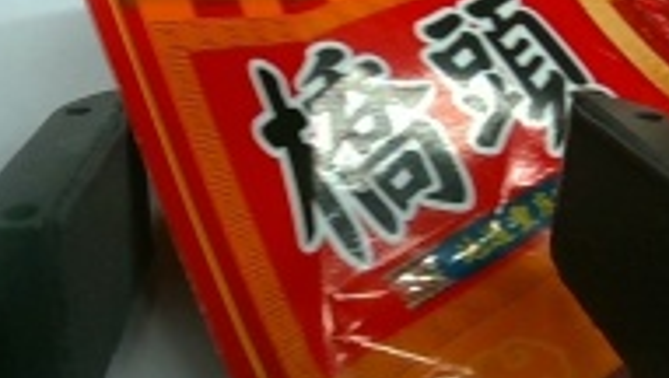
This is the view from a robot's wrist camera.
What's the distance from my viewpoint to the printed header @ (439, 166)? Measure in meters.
0.115 meters.

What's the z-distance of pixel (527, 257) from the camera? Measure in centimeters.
11.2 centimeters.

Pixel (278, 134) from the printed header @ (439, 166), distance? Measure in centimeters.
2.6 centimeters.

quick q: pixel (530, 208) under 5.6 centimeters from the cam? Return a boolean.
False

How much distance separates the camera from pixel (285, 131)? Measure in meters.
0.107 meters.

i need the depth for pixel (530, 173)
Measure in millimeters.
120 millimeters.

